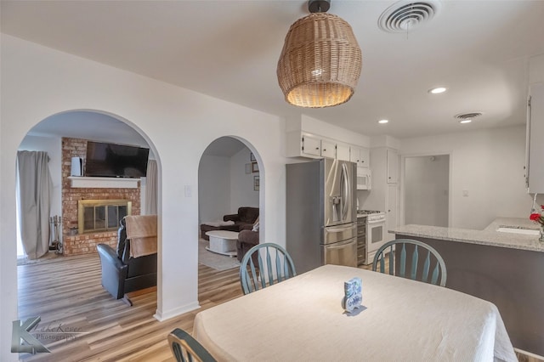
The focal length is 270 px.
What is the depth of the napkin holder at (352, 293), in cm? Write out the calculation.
Edge pixels: (352, 278), (352, 312)
True size ≈ 16.0 cm
Size in the image = 312 - 278 = 34 px
Depth = focal length * true size / size in the image = 270 * 16.0 / 34 = 127.1 cm
